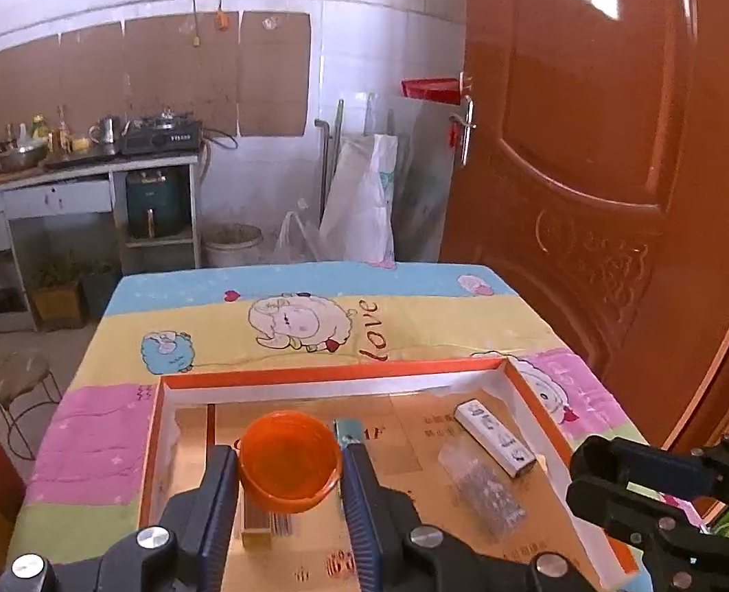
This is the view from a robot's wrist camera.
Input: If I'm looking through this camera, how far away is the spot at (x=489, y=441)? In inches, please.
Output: approximately 11.9 inches
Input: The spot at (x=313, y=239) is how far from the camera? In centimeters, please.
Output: approximately 156.8 centimeters
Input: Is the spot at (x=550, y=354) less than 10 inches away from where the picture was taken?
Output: no
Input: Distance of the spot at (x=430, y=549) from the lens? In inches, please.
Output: approximately 2.8 inches
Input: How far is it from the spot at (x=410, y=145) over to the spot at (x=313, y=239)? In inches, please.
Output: approximately 25.1 inches
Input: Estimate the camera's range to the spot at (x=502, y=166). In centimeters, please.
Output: approximately 92.1 centimeters
